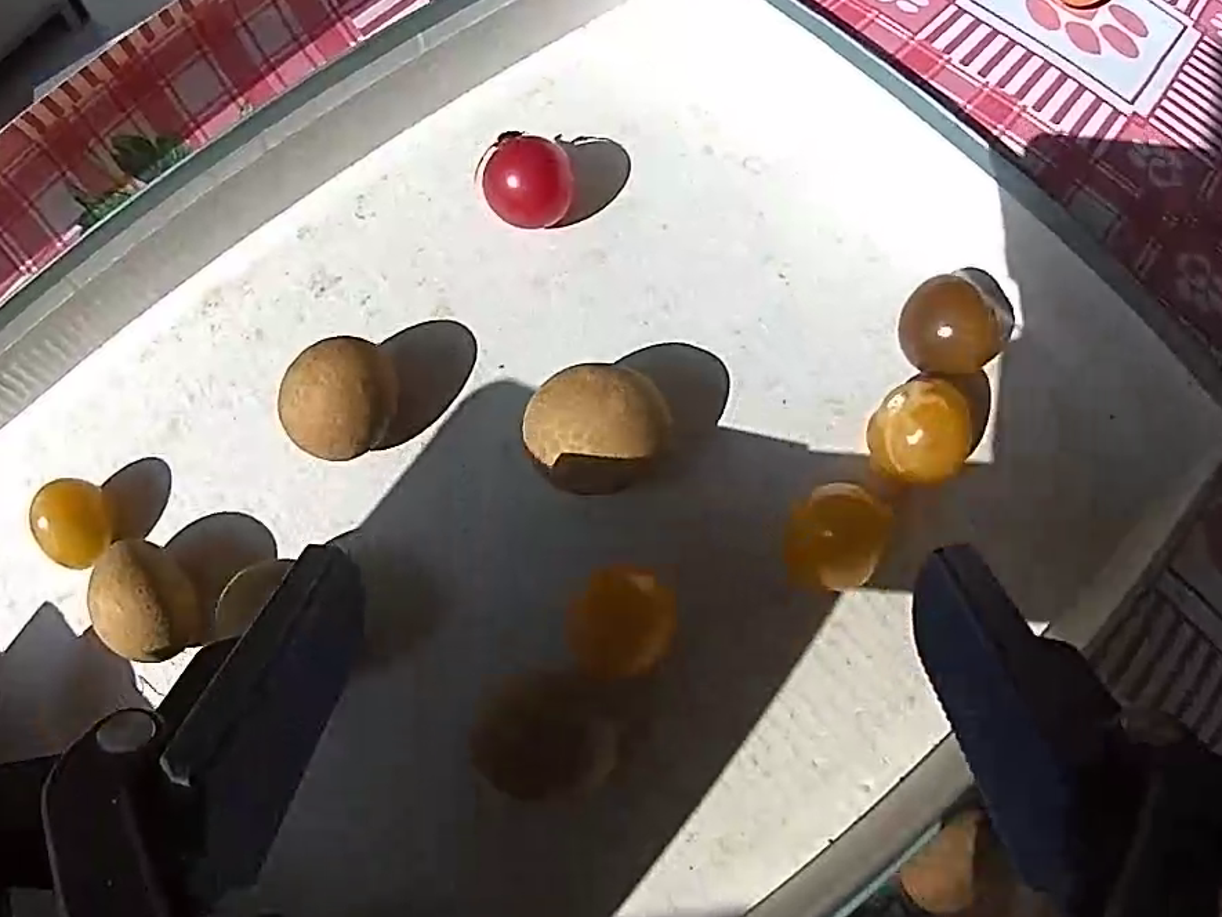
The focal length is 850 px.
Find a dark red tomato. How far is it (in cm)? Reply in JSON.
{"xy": [522, 174], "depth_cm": 19.2}
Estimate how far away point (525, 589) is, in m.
0.166
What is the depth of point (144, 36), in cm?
18.4
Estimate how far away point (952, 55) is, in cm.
23.4
